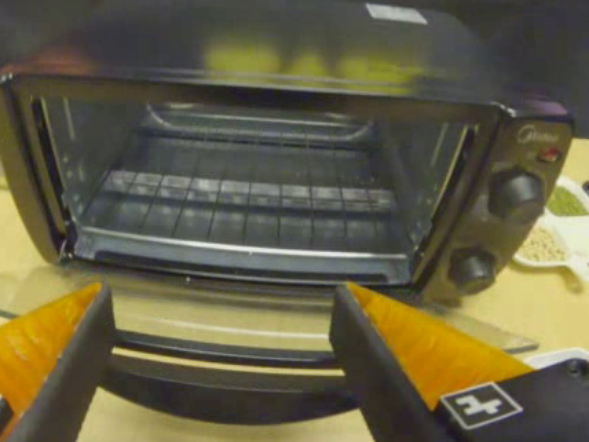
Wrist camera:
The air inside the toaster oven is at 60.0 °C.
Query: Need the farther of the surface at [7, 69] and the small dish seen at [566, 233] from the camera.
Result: the small dish seen at [566, 233]
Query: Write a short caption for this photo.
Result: A gripper with orange fingers reaches toward a black toaster oven with its door open.
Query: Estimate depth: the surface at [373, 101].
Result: 20.9cm
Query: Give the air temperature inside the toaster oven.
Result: 60.0 °C
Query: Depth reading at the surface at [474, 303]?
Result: 36.3cm
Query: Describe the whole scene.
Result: A dark toaster oven sits on a light tan surface with its glass door lowered, showing an empty wire rack inside. Black and orange gripper fingers come in from the bottom corners. On the right, white containers hold small green and pale beige pieces.
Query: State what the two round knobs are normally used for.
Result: They are normally turned to adjust settings such as the temperature and the timer.
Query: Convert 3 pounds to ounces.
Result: 48 ounces
